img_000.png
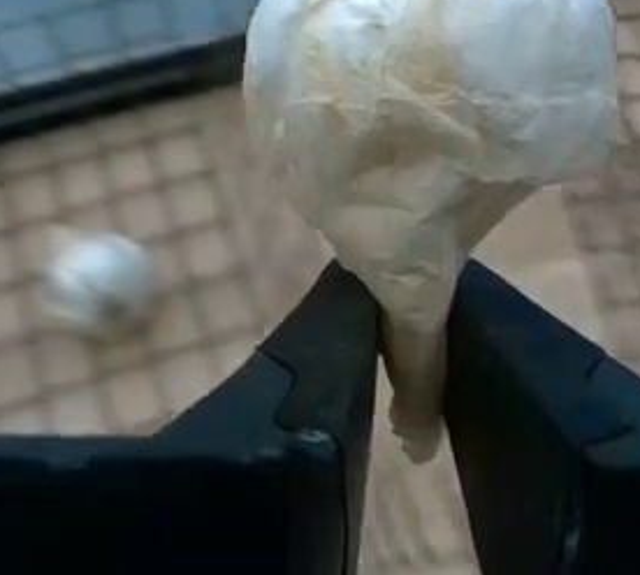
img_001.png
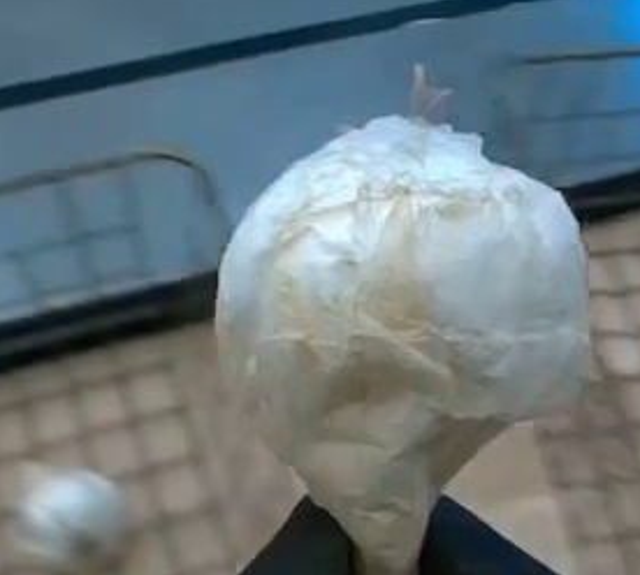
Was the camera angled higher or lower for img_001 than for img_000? Higher
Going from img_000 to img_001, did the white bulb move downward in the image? Yes
